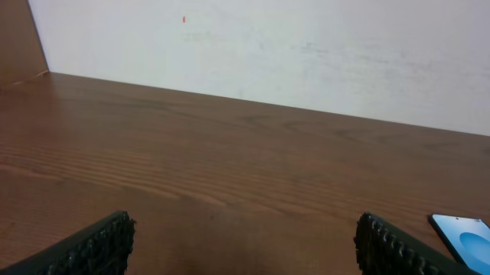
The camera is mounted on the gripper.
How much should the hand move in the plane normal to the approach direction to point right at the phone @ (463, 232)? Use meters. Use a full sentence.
To center the phone @ (463, 232) on the tool axis, the gripper moves 0.280 metres to the right and 0.177 metres down.
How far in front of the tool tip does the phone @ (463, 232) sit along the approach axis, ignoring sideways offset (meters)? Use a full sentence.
The approach-axis offset between the TCP and the phone @ (463, 232) is 0.161 metres.
